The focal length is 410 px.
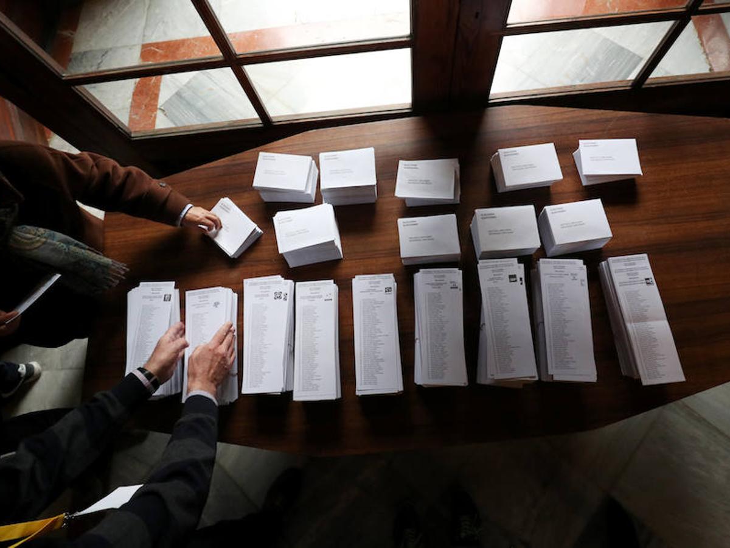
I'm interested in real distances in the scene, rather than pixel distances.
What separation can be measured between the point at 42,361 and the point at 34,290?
3.88ft

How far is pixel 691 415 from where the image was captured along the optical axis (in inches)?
76.7

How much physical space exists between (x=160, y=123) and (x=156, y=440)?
166 centimetres

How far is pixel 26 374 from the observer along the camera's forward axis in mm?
2079

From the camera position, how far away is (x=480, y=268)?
1.25 meters

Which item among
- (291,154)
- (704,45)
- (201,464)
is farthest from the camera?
(704,45)

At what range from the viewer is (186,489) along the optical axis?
0.99 meters

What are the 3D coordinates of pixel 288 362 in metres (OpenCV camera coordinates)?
(-0.23, 0.27, 1.23)

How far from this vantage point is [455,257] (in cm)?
130

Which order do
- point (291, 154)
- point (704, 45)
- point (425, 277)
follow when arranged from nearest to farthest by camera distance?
point (425, 277)
point (291, 154)
point (704, 45)

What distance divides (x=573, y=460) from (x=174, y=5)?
8.96ft

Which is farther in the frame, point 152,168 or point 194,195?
point 152,168

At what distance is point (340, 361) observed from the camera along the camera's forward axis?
1.23 meters

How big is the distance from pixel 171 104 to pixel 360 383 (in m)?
1.93

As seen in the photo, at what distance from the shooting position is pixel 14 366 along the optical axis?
2.04 m

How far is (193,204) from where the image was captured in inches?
56.6

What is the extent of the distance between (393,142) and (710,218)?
40.6 inches

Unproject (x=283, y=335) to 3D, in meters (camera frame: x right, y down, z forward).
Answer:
(-0.25, 0.19, 1.24)

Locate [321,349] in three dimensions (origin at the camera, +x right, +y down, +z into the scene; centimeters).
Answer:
(-13, 23, 122)

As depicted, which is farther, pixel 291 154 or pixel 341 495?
pixel 341 495

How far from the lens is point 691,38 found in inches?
71.8

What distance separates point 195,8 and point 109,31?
1.53 meters

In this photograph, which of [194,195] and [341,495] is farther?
[341,495]
